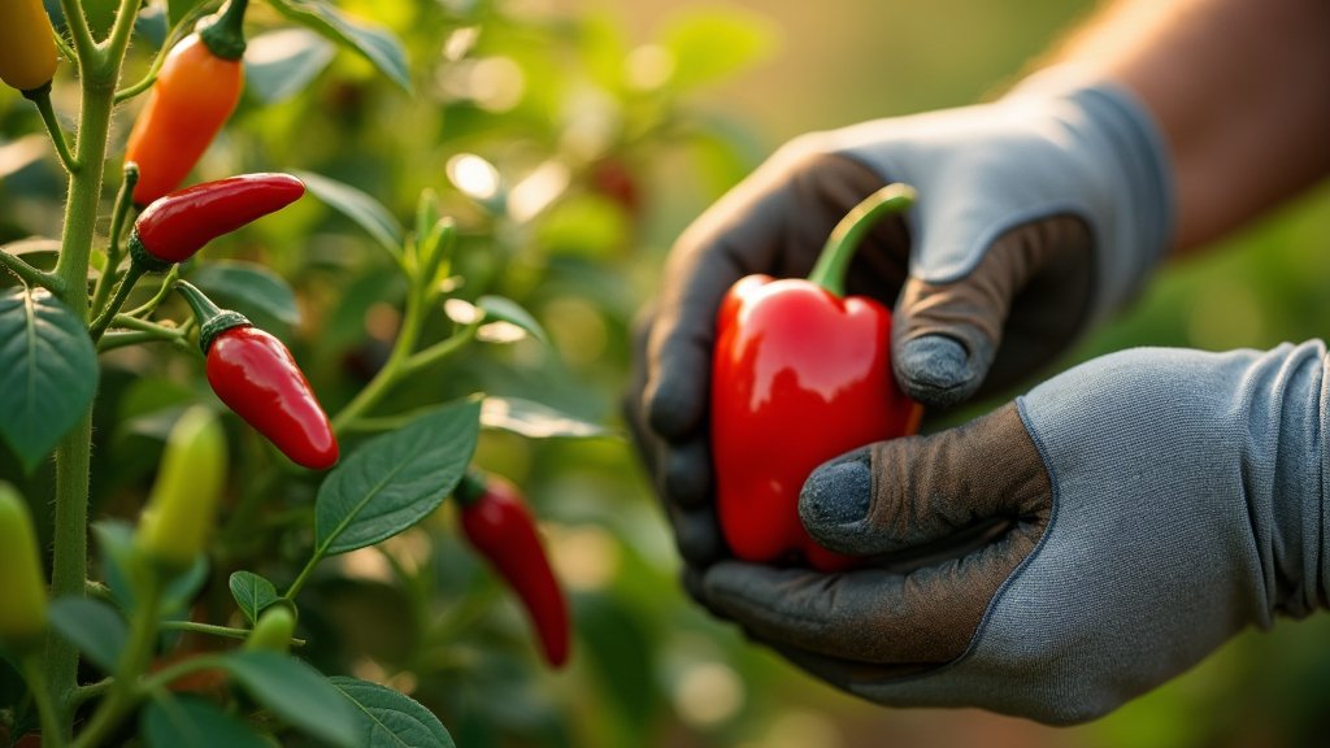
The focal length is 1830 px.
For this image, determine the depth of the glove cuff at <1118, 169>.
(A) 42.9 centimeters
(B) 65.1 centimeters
B
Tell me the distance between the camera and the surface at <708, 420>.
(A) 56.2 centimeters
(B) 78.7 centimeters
A
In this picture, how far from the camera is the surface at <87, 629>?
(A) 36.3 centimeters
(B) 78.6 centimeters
A
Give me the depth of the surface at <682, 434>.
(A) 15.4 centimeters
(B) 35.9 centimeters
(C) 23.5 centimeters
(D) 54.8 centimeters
D
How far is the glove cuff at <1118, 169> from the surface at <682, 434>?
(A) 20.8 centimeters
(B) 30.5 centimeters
A
